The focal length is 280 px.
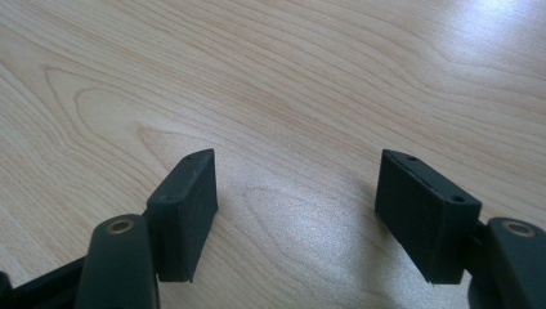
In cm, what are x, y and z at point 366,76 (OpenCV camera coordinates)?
(4.8, -4.0, 14.0)

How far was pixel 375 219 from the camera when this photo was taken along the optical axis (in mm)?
104

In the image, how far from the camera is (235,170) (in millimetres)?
114

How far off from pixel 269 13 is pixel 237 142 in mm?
92

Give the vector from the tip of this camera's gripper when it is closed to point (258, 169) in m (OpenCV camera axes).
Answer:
(-0.015, -0.002, 0.002)

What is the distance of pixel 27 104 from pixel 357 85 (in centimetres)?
15.9

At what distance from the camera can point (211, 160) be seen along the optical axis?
89 mm

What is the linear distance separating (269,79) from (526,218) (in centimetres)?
12.0

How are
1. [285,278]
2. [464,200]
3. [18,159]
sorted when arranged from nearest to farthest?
[464,200] < [285,278] < [18,159]

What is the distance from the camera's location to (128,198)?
0.356 ft

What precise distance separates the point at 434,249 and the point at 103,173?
0.12 m

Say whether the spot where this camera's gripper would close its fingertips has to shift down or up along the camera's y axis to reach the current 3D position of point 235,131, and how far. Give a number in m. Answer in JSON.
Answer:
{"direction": "up", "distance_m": 0.019}

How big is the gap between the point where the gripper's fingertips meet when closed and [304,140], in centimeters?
1.8

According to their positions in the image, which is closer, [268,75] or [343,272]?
[343,272]

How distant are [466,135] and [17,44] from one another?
23.4cm

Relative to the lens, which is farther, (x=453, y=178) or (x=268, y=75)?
(x=268, y=75)

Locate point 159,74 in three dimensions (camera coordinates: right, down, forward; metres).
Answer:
(-0.057, -0.041, 0.142)

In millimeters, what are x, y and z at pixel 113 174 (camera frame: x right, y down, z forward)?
(-64, 8, 114)

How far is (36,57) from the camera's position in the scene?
14.8cm

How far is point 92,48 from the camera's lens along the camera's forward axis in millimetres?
152

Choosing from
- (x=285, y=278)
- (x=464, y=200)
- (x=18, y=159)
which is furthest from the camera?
(x=18, y=159)

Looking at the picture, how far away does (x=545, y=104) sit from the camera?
131 millimetres

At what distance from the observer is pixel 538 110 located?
0.13 m

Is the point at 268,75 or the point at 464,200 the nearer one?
the point at 464,200

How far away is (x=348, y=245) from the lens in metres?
0.10

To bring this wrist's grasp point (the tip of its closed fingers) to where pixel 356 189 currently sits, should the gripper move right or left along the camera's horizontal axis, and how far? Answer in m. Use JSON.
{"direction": "right", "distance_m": 0.024}

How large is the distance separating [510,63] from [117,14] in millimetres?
221
